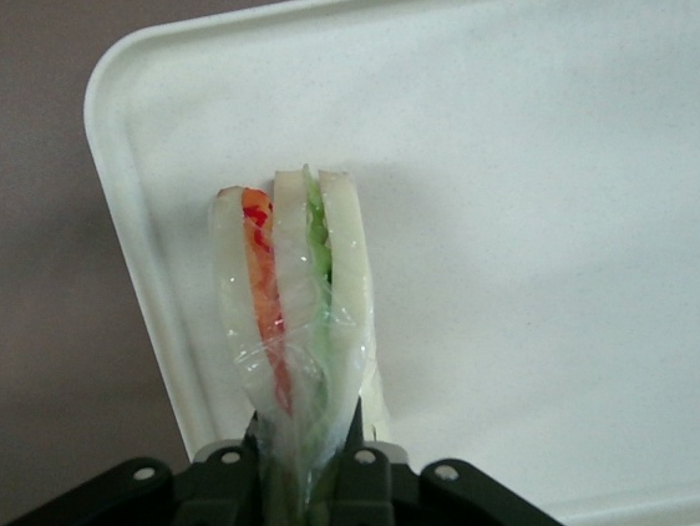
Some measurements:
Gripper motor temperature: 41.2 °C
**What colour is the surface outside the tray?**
Greyish brown

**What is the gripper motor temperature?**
41.2 °C

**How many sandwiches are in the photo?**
One

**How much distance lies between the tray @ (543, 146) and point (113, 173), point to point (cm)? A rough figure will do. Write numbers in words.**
Seventeen centimetres.

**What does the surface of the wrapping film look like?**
It is clear and shiny, with creases and wrinkles.

